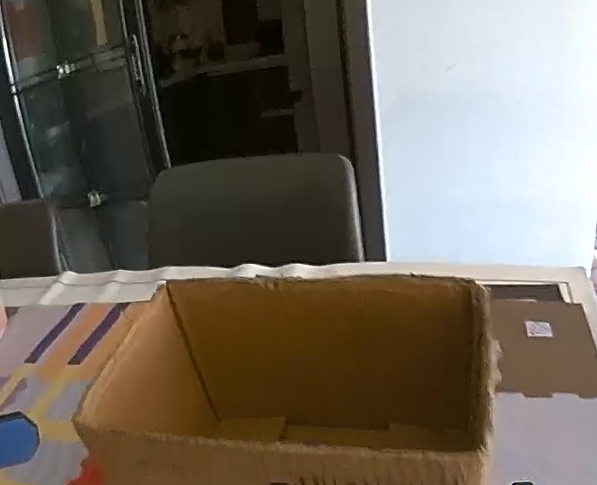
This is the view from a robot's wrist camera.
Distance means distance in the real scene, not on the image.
line length point (x=494, y=135) to point (x=440, y=87): 0.19 meters
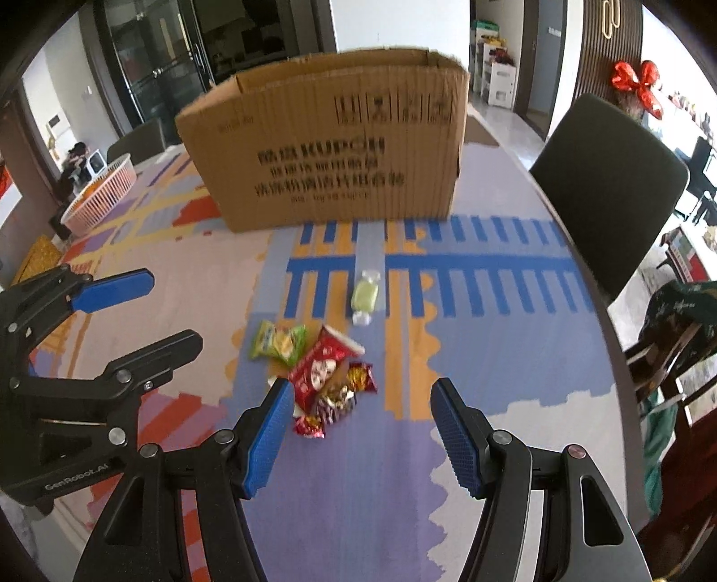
line length point (x=571, y=286) to point (x=399, y=530): 0.24 meters
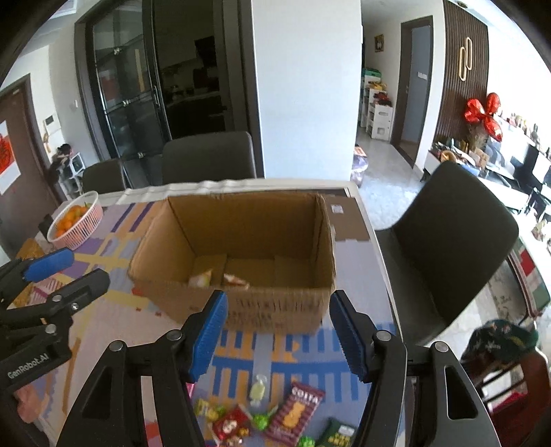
line length point (x=211, y=125) to point (x=400, y=78): 3.03 meters
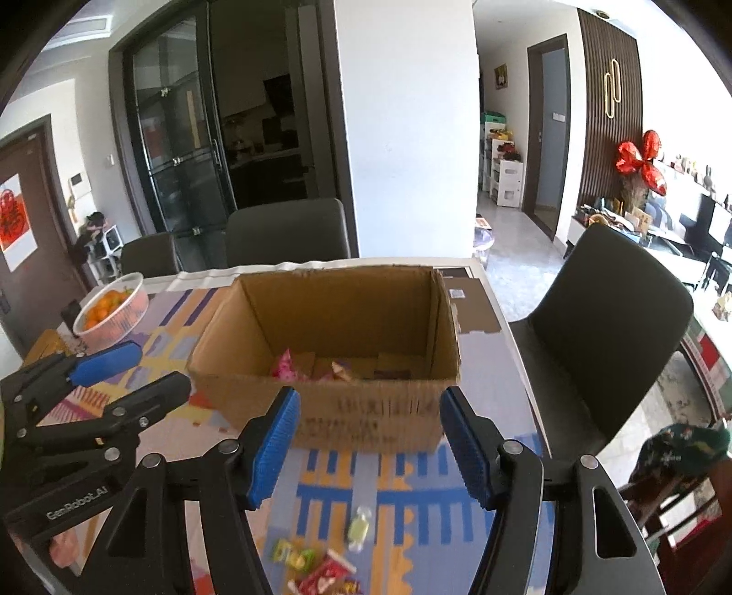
line length point (x=320, y=345) to point (x=230, y=273): 0.41 meters
